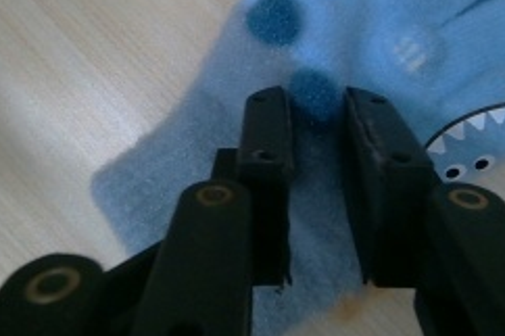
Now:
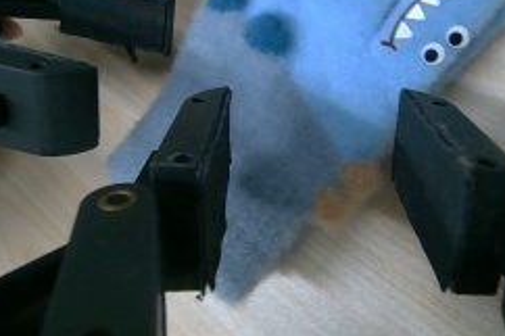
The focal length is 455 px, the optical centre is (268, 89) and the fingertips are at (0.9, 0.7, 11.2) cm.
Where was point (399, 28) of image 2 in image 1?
[436, 140]
